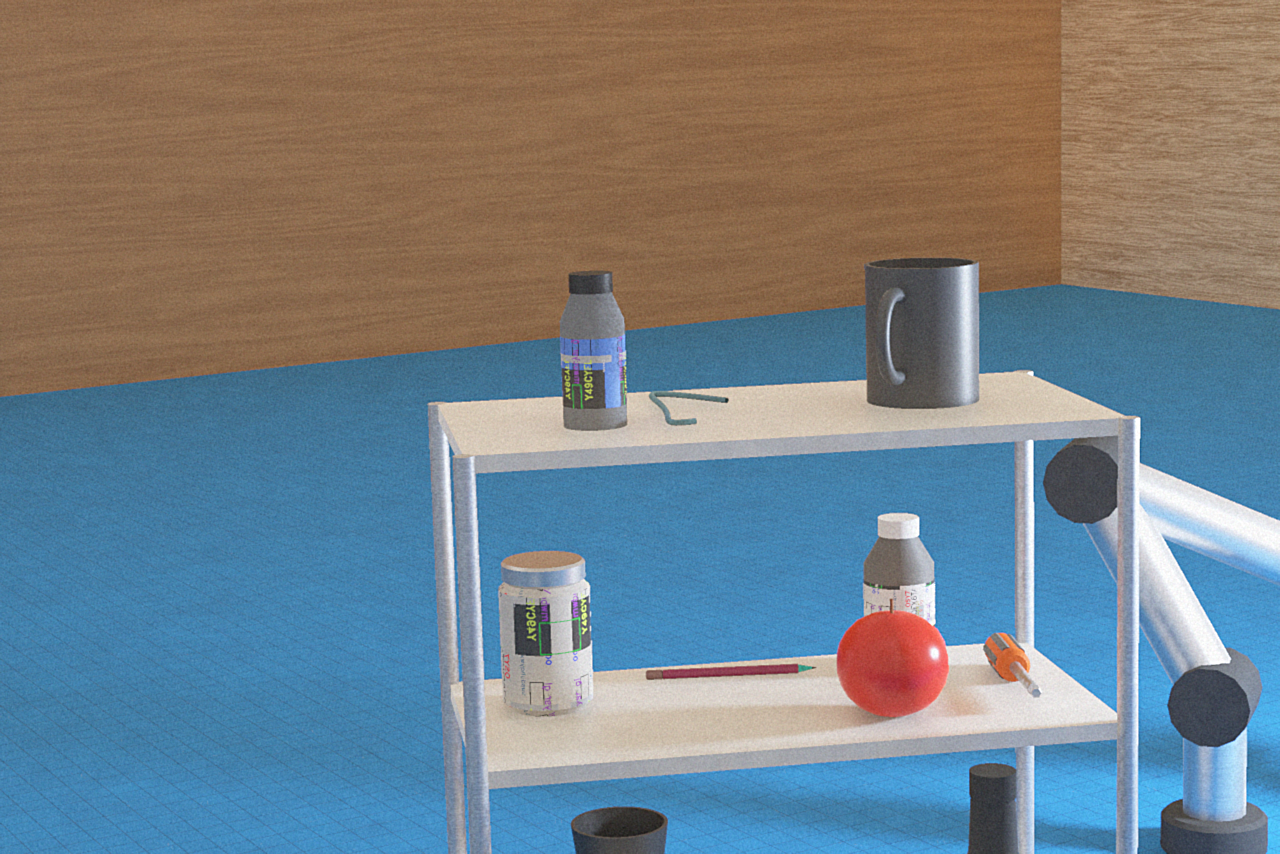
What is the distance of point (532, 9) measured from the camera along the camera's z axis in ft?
17.516

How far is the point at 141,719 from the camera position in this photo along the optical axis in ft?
8.232

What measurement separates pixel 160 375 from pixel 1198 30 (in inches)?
102.18

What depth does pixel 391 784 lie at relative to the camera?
7.438 feet

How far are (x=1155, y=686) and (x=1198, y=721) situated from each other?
21.76 inches

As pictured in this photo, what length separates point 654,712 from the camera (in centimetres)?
169.3

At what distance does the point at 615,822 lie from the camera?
191.6cm

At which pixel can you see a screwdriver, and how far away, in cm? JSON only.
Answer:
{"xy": [1010, 661], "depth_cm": 173.3}

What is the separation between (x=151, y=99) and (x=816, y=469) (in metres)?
1.867

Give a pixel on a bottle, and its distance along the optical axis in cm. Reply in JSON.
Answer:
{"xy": [593, 355], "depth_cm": 160.4}

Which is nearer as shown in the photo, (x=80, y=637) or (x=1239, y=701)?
(x=1239, y=701)

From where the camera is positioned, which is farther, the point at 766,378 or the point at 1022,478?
the point at 766,378

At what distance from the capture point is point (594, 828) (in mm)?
1909

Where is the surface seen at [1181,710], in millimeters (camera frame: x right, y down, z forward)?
(449, 235, 1974)

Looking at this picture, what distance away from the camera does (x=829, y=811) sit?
2.152 meters

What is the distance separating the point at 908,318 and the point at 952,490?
1960 mm

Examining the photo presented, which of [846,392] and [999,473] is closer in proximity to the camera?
[846,392]

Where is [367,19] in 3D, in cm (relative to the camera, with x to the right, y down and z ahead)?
(-58.8, -87.9, 513.7)

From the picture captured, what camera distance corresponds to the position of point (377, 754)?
7.751ft
